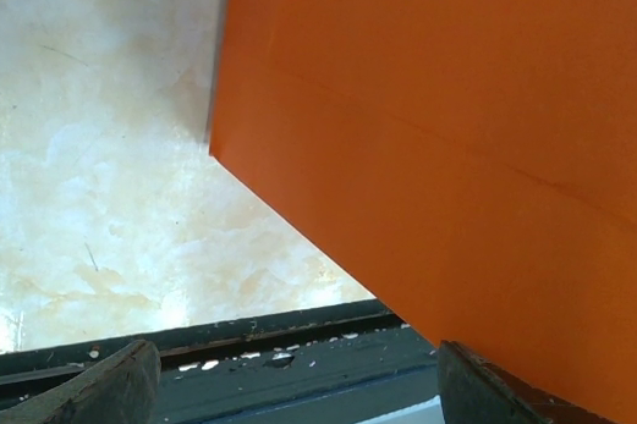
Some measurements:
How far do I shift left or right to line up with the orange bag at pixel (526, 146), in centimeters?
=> 5.1 centimeters right.
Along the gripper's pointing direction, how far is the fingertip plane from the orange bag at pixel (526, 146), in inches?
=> 0.7 inches.
